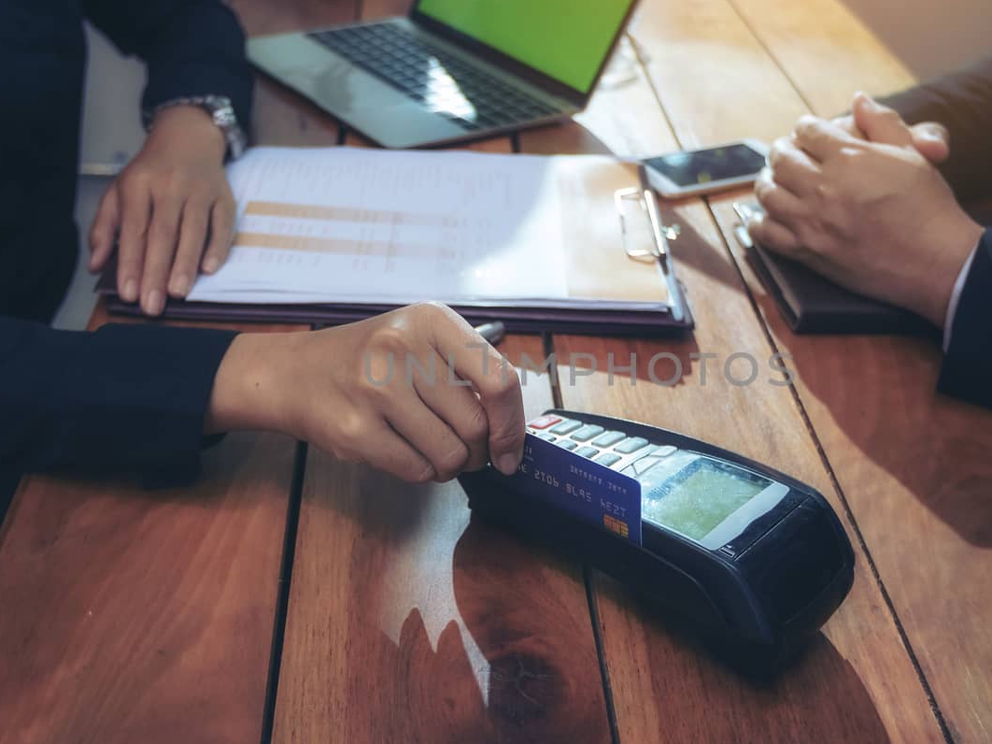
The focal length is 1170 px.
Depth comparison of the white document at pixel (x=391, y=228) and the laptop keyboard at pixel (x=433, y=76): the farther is the laptop keyboard.
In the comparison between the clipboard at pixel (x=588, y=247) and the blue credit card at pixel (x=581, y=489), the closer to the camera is the blue credit card.
